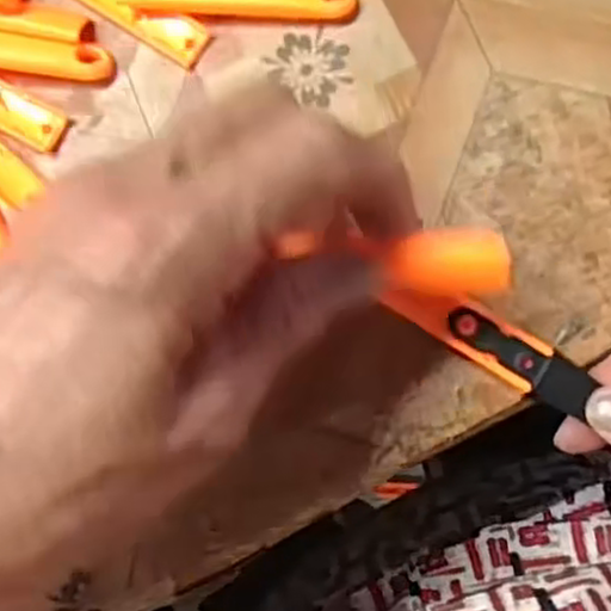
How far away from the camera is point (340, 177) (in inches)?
7.30

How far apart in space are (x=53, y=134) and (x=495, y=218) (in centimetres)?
14.4

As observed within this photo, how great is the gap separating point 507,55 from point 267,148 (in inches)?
4.73

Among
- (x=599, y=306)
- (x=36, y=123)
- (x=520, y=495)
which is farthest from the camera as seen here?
(x=520, y=495)

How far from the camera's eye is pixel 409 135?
271 mm

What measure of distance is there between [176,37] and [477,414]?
15.3 cm

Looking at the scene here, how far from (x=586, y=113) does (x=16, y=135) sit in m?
0.18

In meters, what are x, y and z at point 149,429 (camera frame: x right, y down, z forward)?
(-0.031, 0.025, 0.178)

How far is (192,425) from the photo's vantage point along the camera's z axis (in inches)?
7.28

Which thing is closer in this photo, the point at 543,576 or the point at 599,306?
the point at 599,306

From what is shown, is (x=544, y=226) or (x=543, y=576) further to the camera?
(x=543, y=576)

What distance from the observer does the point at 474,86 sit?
26.9 centimetres

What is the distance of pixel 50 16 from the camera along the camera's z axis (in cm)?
28.2

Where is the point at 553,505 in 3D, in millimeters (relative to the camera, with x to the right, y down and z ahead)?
(97, 78, 341)

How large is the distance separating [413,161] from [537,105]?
42 mm

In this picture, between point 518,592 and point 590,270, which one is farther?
point 518,592

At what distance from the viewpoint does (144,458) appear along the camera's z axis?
0.18 m

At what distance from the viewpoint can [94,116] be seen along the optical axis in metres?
0.28

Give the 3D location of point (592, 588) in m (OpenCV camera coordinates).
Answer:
(0.091, 0.090, 0.276)

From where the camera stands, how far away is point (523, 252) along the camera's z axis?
0.26 metres

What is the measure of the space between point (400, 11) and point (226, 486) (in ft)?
0.52

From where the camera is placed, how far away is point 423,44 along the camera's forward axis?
0.27 m

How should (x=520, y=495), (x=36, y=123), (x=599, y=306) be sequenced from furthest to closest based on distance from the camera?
(x=520, y=495) > (x=36, y=123) > (x=599, y=306)
